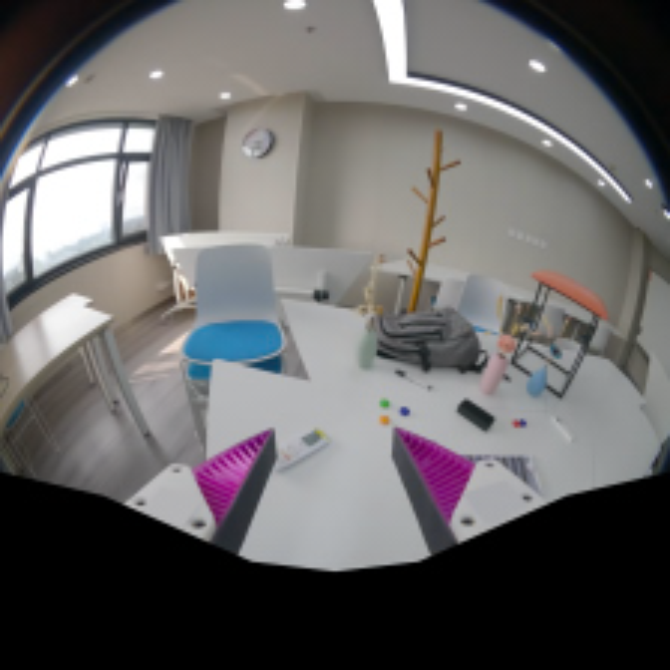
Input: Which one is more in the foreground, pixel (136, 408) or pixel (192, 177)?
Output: pixel (136, 408)
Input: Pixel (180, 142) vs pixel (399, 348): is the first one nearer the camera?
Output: nope
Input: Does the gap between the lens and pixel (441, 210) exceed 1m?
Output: yep
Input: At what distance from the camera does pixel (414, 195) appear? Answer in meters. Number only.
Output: 2.44
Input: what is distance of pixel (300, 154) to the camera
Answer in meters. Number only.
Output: 2.15
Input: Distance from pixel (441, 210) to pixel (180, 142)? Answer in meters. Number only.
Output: 3.12
